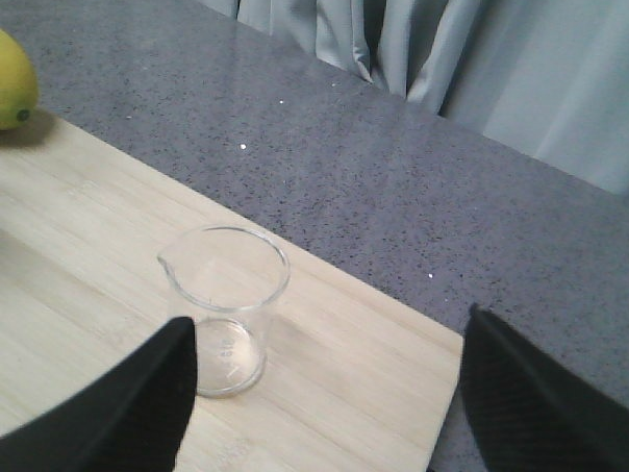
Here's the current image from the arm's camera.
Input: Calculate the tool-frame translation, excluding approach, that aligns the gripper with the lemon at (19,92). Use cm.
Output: Shift 19.0 centimeters to the left and 2.9 centimeters up.
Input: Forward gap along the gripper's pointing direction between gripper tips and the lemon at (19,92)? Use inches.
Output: I'd say 8.7 inches.
